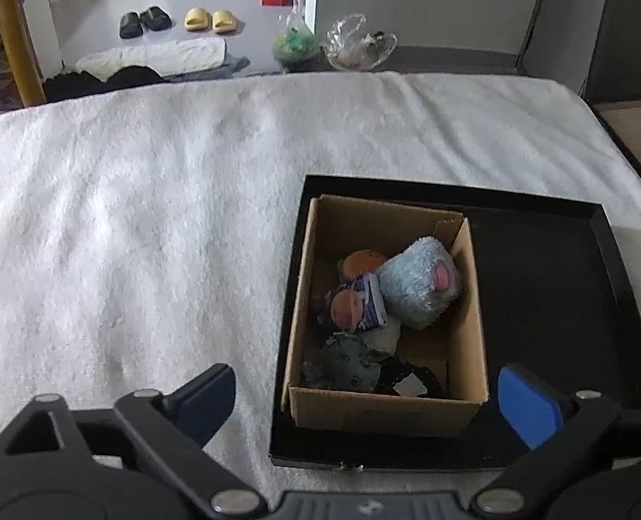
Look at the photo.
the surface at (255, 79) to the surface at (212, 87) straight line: 7.6 cm
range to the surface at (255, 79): 73.7 cm
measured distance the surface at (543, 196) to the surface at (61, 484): 58.4 cm
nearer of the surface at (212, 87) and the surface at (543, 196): the surface at (543, 196)
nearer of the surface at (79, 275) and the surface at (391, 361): the surface at (391, 361)
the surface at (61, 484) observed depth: 5.9 cm
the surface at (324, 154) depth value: 62.4 cm
